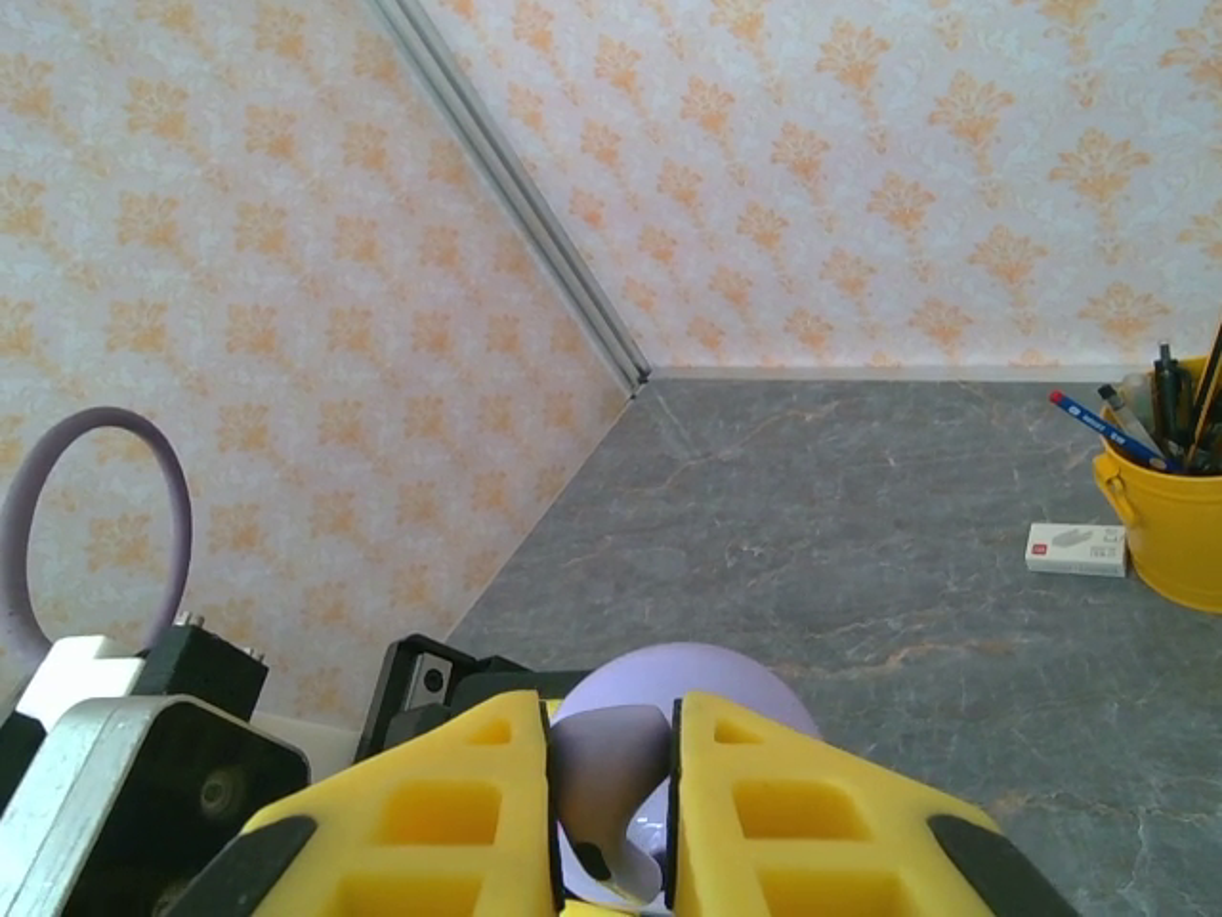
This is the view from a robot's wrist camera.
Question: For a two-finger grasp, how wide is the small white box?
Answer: roughly 0.031m

